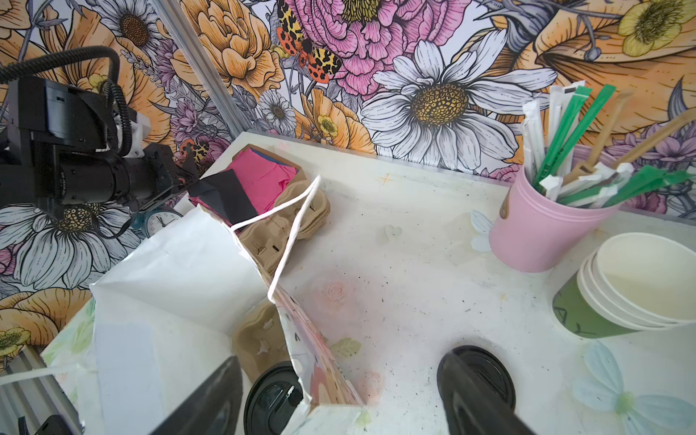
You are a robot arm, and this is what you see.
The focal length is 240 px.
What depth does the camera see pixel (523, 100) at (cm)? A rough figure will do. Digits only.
39
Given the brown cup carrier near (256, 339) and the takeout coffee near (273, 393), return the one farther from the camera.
brown cup carrier
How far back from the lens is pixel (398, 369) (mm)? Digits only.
366
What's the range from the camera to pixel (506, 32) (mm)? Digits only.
338
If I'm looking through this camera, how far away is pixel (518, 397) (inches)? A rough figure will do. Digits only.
13
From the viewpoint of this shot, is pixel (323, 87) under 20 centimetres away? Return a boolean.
False
